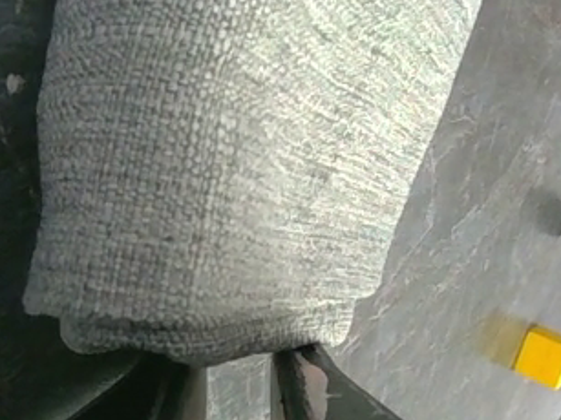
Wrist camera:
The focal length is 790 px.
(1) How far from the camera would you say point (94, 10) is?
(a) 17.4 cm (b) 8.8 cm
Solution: b
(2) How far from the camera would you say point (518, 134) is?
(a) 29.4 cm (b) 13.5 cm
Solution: a
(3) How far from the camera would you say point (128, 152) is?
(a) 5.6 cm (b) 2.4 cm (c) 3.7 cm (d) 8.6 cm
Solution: d
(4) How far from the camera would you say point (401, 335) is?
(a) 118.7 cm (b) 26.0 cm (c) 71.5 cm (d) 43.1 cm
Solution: b
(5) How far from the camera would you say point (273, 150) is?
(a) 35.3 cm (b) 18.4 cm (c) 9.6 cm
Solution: c
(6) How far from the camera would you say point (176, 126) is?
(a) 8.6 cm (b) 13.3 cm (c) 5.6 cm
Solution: a
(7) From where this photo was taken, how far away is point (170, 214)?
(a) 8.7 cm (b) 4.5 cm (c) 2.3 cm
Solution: a
